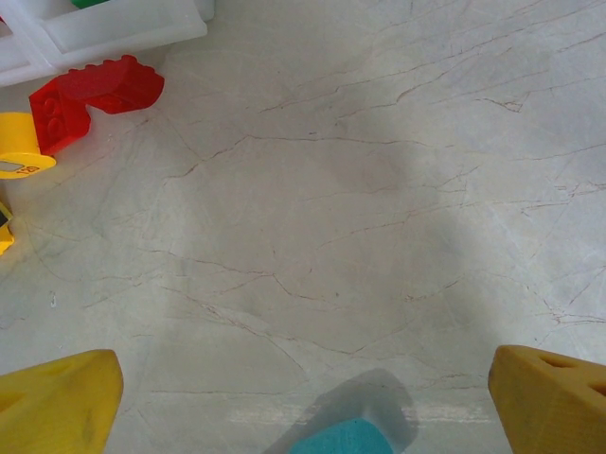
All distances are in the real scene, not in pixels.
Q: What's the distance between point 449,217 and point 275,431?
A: 15.6 cm
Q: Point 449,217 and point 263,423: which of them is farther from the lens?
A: point 263,423
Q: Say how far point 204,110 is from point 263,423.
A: 19.8 cm
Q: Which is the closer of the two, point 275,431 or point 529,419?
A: point 529,419
